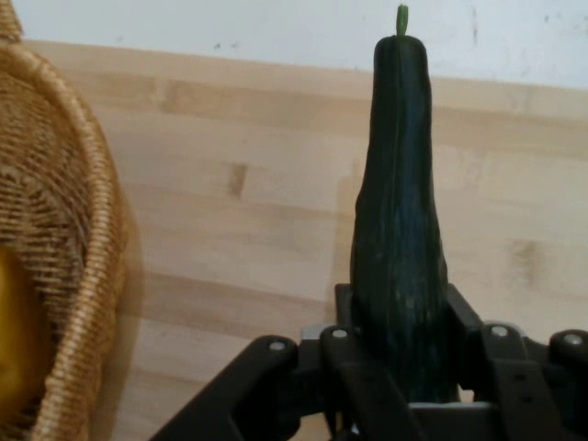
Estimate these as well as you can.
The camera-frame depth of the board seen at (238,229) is 11.7 inches.
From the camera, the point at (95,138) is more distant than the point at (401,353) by 3.3 inches.
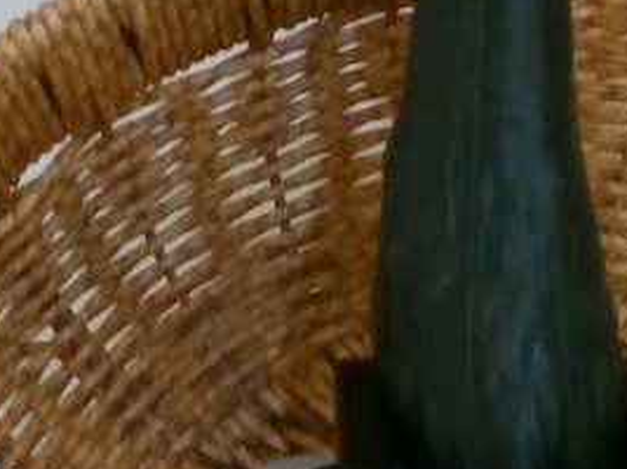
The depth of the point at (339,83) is 9.5 inches.
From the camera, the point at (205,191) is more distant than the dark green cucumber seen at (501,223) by 2.9 inches.
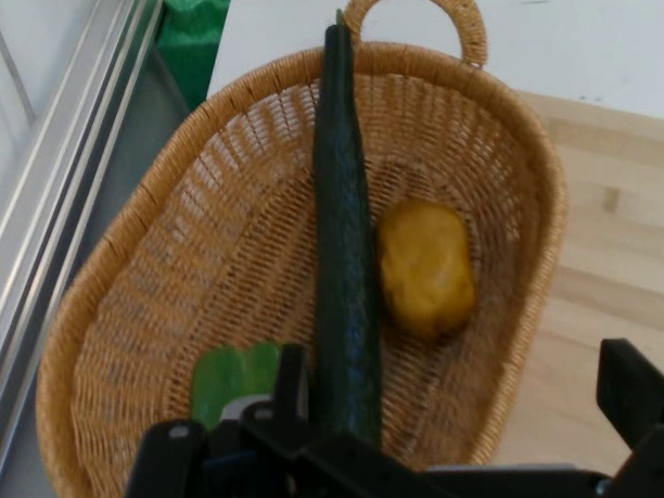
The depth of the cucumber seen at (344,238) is 15.7 inches.
